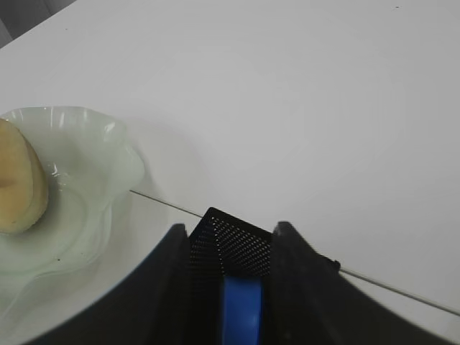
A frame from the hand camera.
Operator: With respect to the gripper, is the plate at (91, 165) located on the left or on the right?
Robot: left
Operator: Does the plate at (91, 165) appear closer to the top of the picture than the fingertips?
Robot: Yes
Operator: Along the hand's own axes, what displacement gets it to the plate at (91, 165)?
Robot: Left: 13.4 centimetres; down: 8.2 centimetres; forward: 22.8 centimetres
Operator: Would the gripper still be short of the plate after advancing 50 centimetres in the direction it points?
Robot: No
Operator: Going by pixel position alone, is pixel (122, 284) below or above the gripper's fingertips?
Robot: Below
